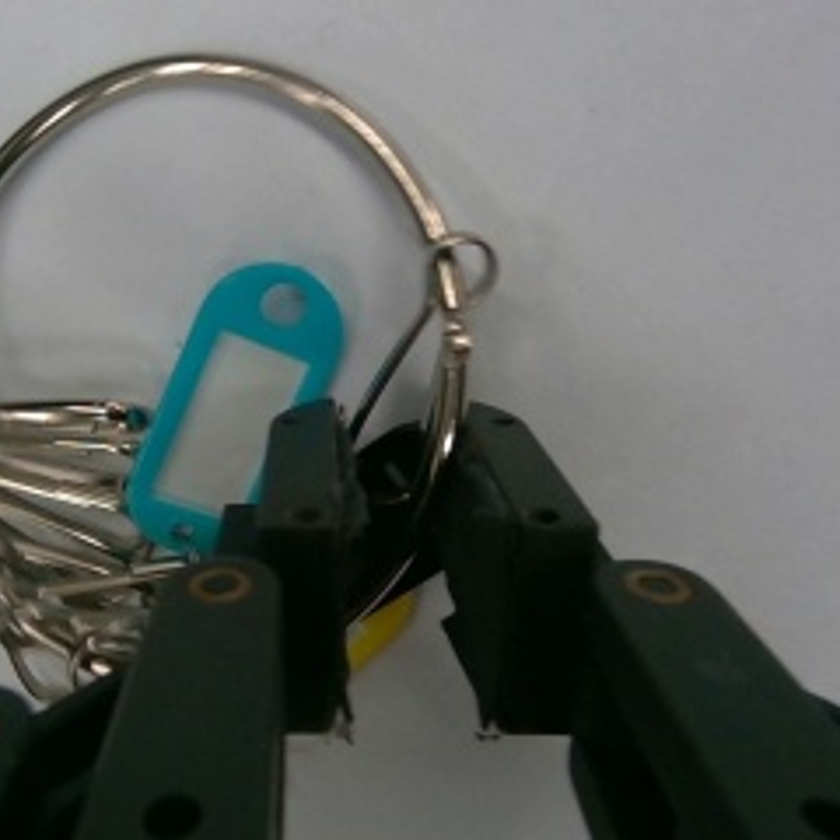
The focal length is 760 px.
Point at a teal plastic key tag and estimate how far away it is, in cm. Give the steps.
Position in the image: (264, 344)
Edge pixels: (179, 547), (297, 271)
Size in the image = √((297 - 179)² + (547 - 271)²) = 300 px
True size ≈ 4.6 cm
Depth = focal length × true size / size in the image = 760 × 4.6 / 300 = 11.7 cm
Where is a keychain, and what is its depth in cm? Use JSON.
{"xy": [64, 484], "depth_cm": 12.2}
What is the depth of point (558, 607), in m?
0.072
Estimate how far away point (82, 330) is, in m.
0.123
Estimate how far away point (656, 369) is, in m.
0.109
